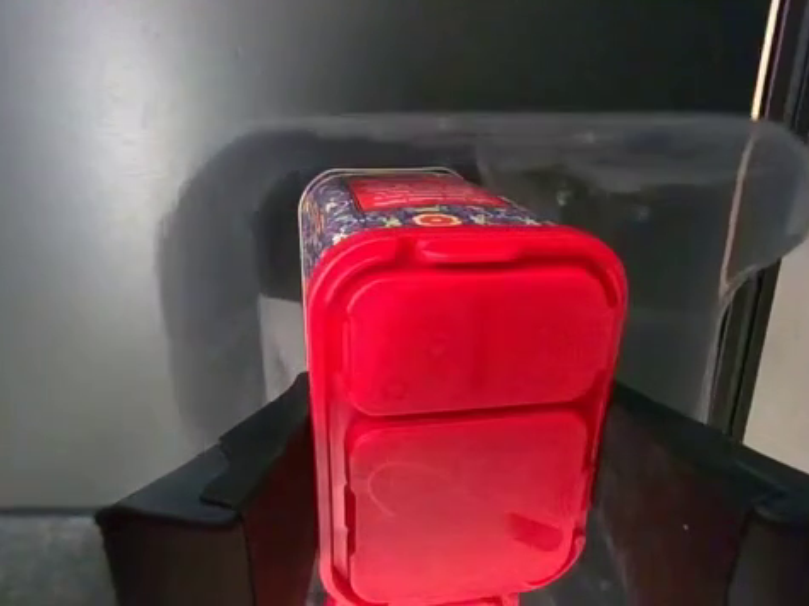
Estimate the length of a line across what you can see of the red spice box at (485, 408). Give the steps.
True span: about 4.6 cm
Opposite edges: (310, 408), (605, 408)
Span in the image = 605 - 310 = 295 px
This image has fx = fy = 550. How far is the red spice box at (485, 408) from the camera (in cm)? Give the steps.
Depth = focal length * true span / span in the image = 550 * 4.6 / 295 = 8.6 cm
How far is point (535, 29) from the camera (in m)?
0.182
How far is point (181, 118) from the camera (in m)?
0.171
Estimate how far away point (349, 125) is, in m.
0.180
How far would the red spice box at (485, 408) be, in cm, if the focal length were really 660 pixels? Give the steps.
Depth = focal length * true span / span in the image = 660 * 4.6 / 295 = 10.3 cm
